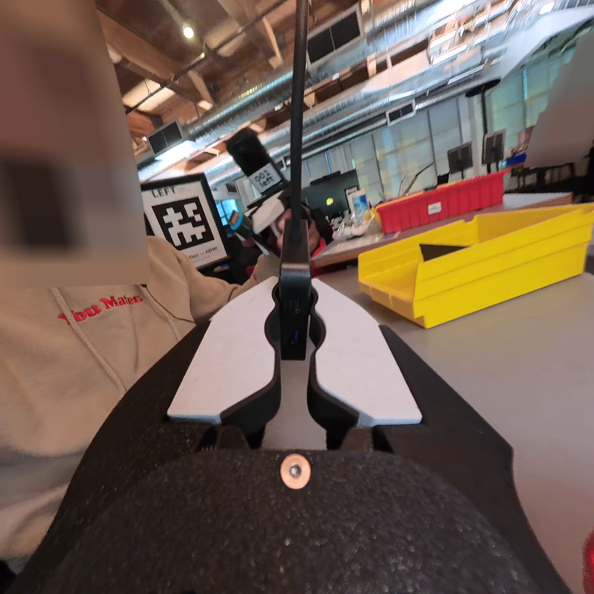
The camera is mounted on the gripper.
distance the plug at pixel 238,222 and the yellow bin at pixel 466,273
The estimated distance from the yellow bin at pixel 466,273 to the plug at pixel 238,222 is 31.3 centimeters.
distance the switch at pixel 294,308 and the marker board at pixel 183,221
The estimated distance from the marker board at pixel 183,221 to the switch at pixel 294,308 is 84.3 centimeters.
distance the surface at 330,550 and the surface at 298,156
The estimated distance from the surface at 298,156 to the surface at 330,550 is 11.5 centimeters.
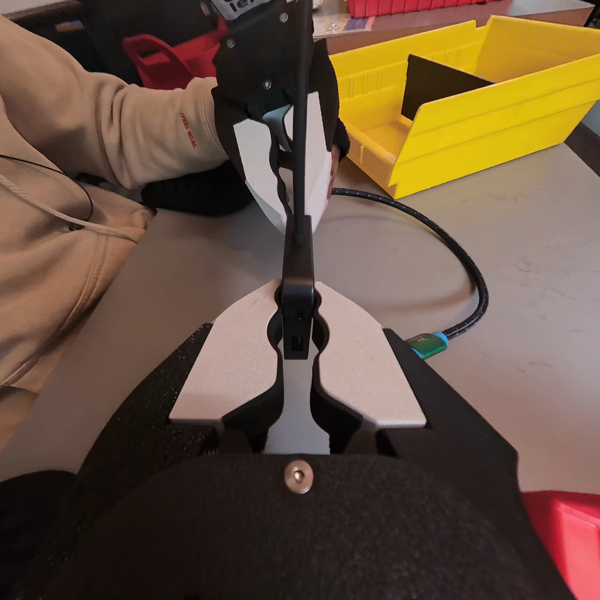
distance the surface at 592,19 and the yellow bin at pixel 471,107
The estimated distance from the yellow bin at pixel 471,107 to the surface at 592,19 is 381.0 centimeters.
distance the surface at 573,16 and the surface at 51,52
The estimated distance from the surface at 51,52 to the surface at 573,16 is 91.2 centimeters.
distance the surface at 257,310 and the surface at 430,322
The estimated distance from the surface at 430,322 to the surface at 257,310 is 17.2 centimeters.
